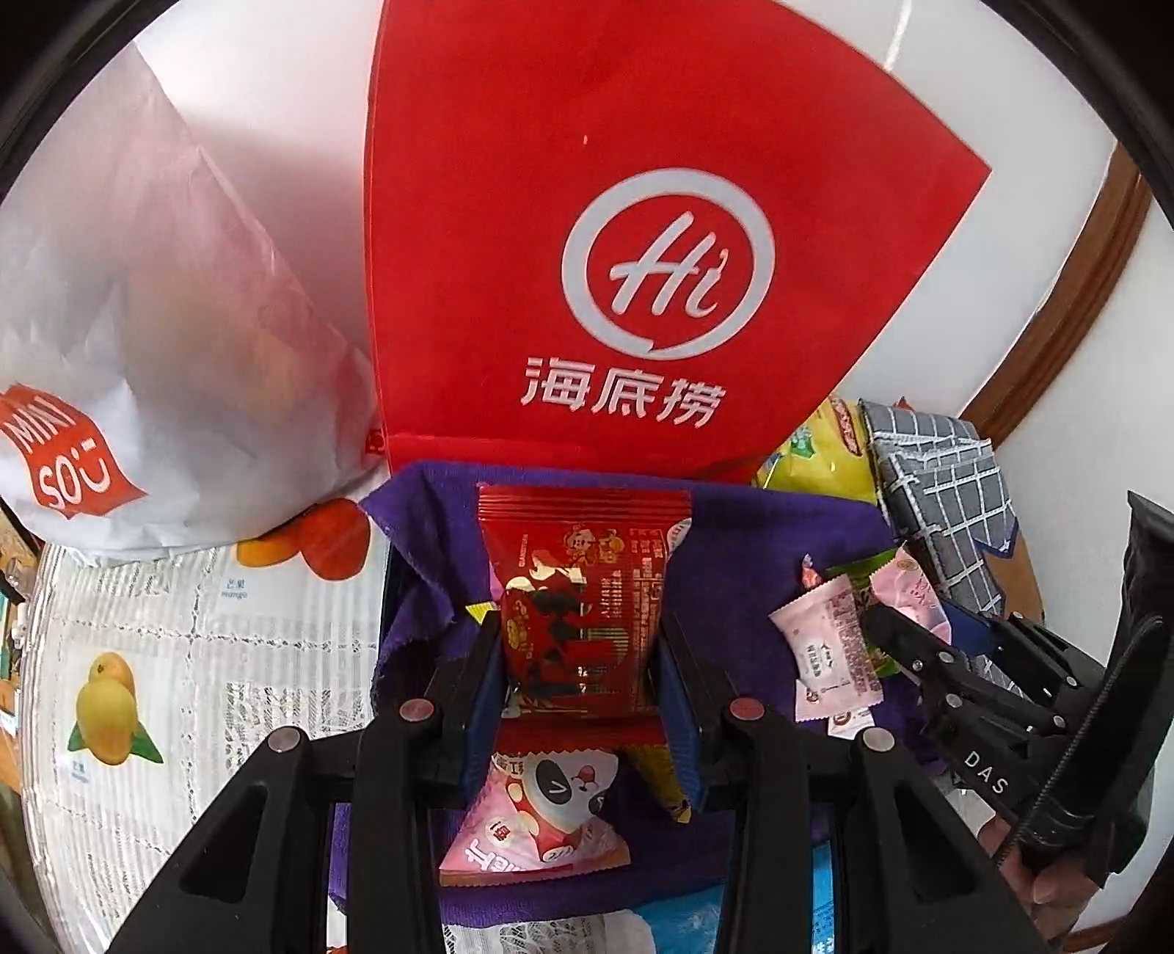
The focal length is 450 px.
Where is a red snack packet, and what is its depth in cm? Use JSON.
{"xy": [577, 558], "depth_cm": 10.3}
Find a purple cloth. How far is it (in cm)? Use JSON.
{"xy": [735, 568], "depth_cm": 26.5}
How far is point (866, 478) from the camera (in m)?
0.318
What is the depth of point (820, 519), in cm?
28.2
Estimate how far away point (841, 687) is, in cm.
21.1
